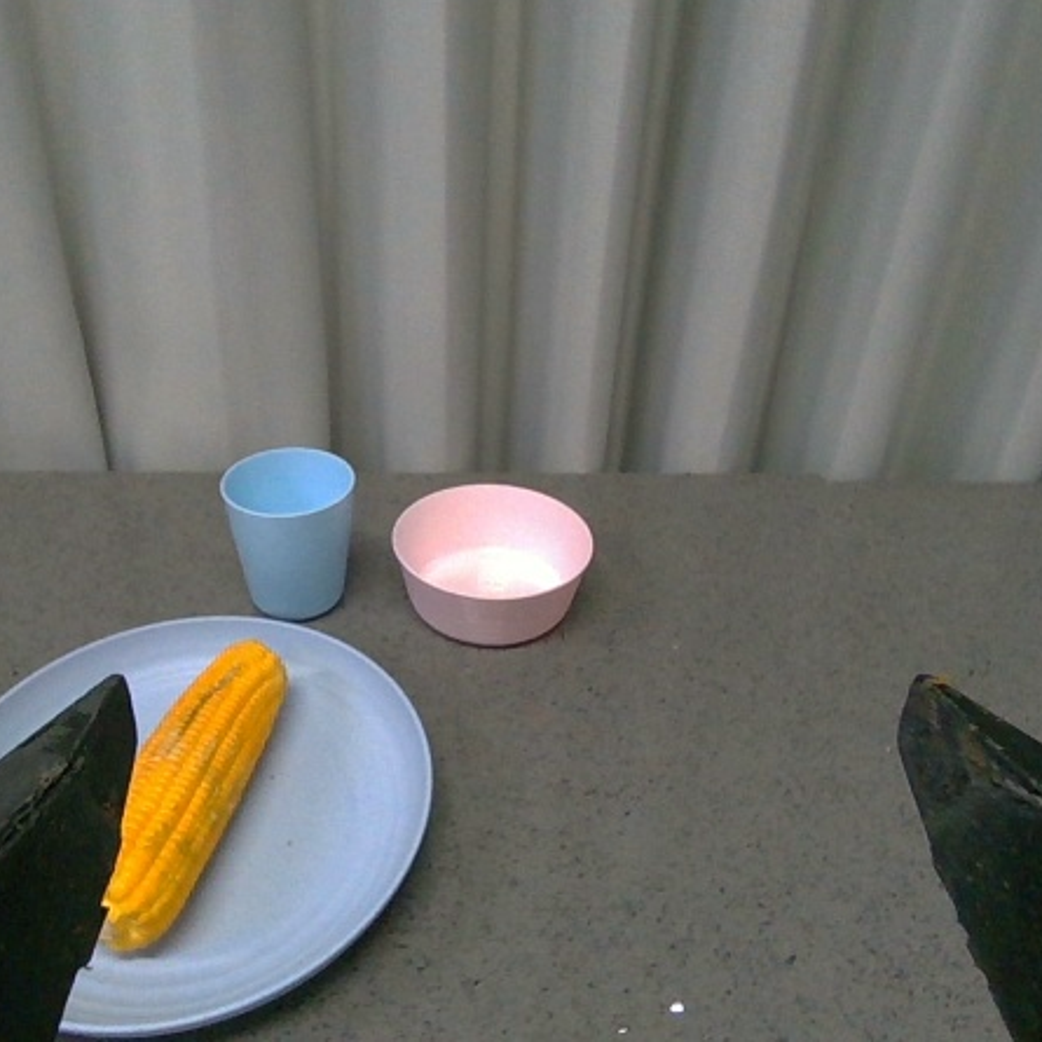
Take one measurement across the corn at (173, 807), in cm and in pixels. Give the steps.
Physical span ≈ 15.3 cm
Edges: (107, 940), (256, 642)
Span in pixels = √((256 - 107)² + (940 - 642)²) = 333 px
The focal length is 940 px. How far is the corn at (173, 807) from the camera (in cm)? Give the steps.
Distance from the camera = focal length × physical span / span in pixels = 940 × 15.3 / 333 = 43.2 cm
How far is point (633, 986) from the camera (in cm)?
36.3
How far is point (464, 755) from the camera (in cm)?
46.8
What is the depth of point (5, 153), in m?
0.590
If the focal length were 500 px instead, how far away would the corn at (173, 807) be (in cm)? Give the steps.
Distance from the camera = focal length × physical span / span in pixels = 500 × 15.3 / 333 = 23.0 cm
